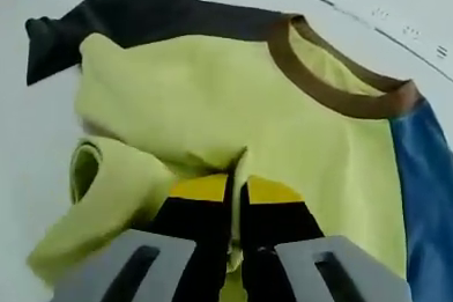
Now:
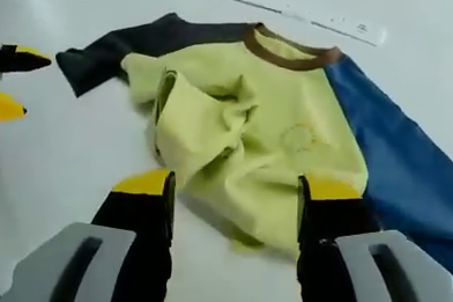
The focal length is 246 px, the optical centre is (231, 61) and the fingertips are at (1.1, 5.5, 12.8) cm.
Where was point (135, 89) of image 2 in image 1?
[83, 91]
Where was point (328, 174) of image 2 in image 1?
out of view
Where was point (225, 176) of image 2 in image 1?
out of view
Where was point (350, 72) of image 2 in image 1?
[428, 132]
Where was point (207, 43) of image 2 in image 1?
[210, 36]
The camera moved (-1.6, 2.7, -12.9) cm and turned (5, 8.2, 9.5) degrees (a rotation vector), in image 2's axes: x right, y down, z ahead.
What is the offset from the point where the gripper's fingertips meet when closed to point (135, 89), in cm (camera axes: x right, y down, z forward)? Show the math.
Match in image 1: (83, 91)
Lens distortion: too large to triangulate
Estimated depth ≈ 25.9 cm
Right of the camera ≈ -10.7 cm
Down from the camera ≈ 3.2 cm
Offset = (right, down, depth) - fingertips = (-10.7, 3.2, 25.9) - (1.1, 5.5, 12.8) = (-11.8, -2.3, 13.1) cm
Between the fingers? no
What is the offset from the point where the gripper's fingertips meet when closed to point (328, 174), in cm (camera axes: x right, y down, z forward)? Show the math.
Match in image 1: out of view, so can't triangulate
Estimated depth ≈ 16.6 cm
Right of the camera ≈ 7.5 cm
Down from the camera ≈ 8.8 cm
Offset = (right, down, depth) - fingertips = (7.5, 8.8, 16.6) - (1.1, 5.5, 12.8) = (6.4, 3.3, 3.8) cm
Between the fingers? no
